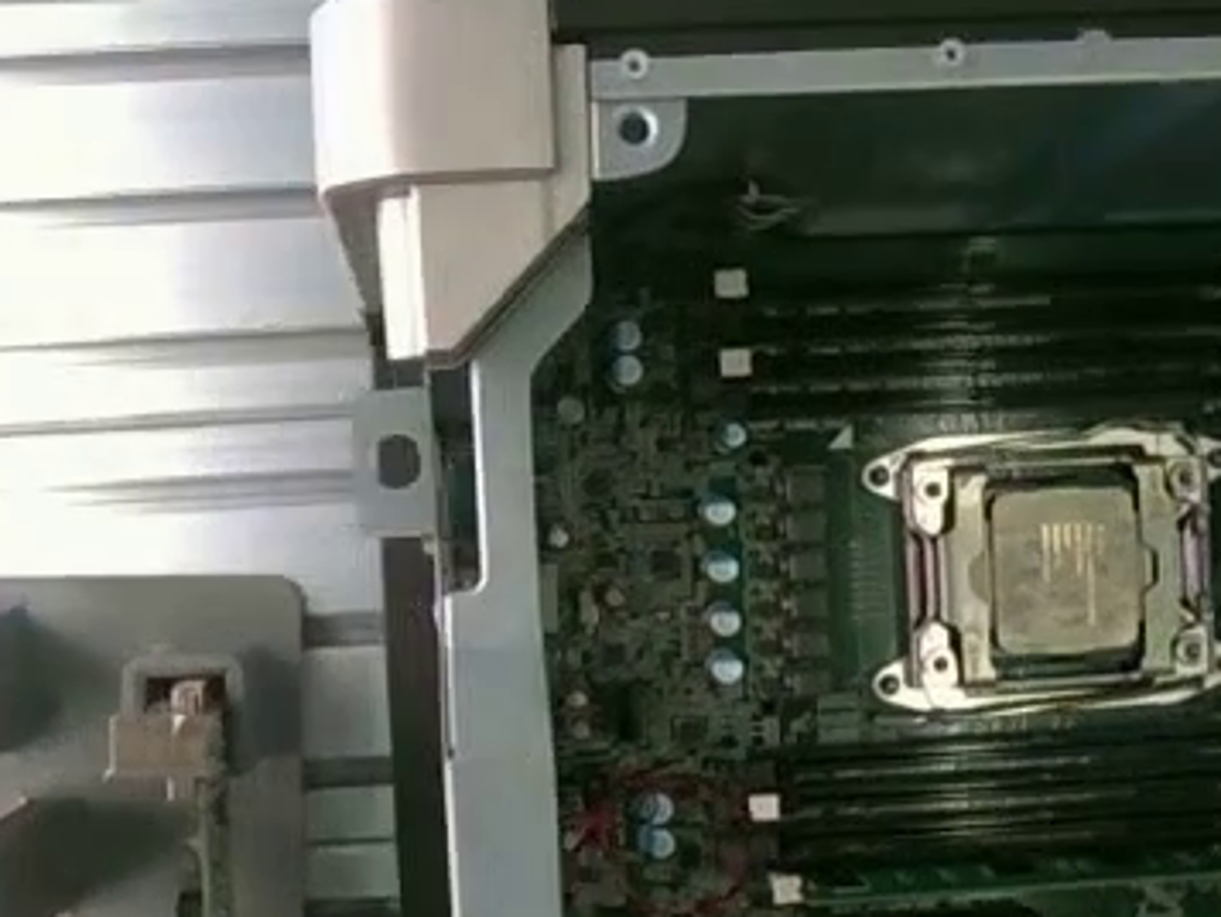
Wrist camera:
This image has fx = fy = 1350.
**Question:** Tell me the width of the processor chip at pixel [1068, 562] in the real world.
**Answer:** 0.043 m

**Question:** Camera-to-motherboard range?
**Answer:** 0.357 m

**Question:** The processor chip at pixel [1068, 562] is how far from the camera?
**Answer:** 0.358 m

